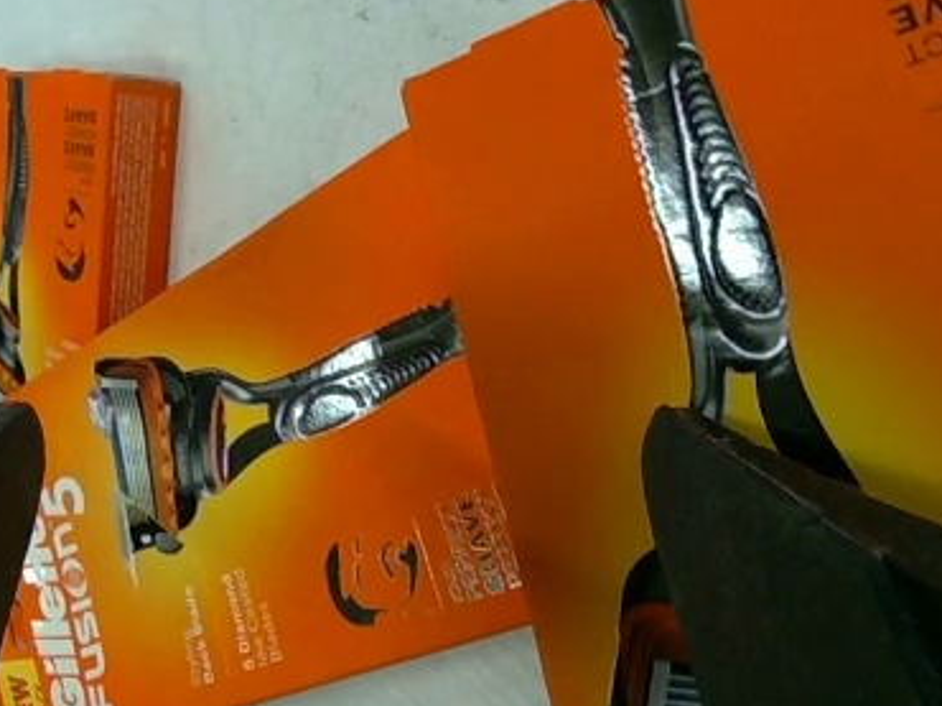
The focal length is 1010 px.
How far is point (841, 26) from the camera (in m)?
0.141
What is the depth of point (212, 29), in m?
0.293
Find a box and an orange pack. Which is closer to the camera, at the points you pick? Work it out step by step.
Box: at (70, 151), depth ≈ 30.7 cm
Orange pack: at (273, 521), depth ≈ 22.7 cm
Depths: 22.7 < 30.7
Closer to the camera: orange pack
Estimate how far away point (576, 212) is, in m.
0.160
